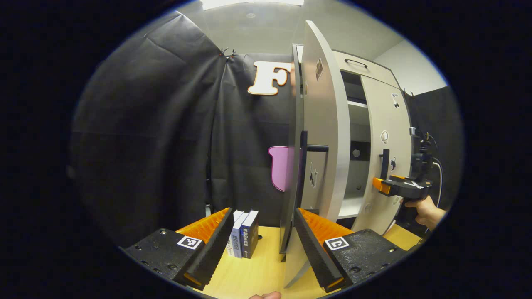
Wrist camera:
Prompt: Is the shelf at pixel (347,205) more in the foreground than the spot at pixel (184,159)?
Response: yes

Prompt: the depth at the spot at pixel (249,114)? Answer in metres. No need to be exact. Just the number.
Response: 0.71

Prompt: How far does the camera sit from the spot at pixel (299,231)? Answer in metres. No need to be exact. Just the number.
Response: 0.11

